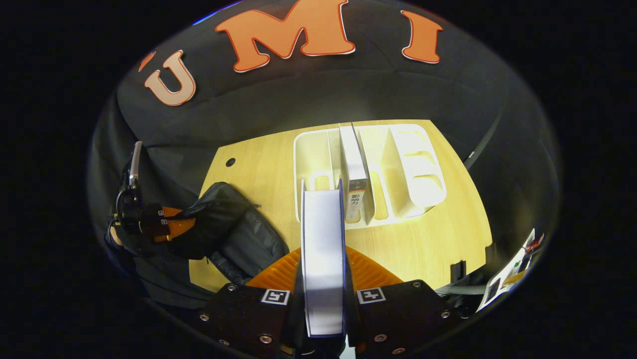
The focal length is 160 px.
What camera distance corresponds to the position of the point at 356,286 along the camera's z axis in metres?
0.075

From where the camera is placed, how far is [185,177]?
657 mm

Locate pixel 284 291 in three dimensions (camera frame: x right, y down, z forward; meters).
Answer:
(-0.019, 0.065, 0.065)

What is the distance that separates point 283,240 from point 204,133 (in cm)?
68.1

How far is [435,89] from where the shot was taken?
388 mm

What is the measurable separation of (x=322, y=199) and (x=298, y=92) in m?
0.525

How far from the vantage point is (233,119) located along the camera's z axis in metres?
0.565

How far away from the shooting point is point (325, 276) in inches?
3.92

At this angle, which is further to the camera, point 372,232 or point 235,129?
point 235,129

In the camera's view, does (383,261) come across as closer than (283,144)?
Yes

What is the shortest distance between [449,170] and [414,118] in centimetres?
31.7

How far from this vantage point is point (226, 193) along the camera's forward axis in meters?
0.509

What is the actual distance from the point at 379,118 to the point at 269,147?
515 mm

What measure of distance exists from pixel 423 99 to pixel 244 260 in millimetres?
929

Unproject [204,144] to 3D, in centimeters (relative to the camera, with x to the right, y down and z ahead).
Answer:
(-62.3, -24.1, 67.9)

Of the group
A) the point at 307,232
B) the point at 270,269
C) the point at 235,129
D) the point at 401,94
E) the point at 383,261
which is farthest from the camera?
the point at 235,129

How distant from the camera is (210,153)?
727 mm

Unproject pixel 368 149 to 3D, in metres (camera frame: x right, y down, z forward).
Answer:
(0.148, -0.119, 0.463)

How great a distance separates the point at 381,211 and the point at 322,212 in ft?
1.221

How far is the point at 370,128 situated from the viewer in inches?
15.31

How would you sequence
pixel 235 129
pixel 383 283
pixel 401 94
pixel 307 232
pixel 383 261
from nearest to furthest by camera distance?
1. pixel 383 283
2. pixel 307 232
3. pixel 383 261
4. pixel 401 94
5. pixel 235 129

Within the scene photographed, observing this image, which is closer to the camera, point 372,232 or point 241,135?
point 372,232

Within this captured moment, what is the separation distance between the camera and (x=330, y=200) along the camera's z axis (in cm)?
12.7
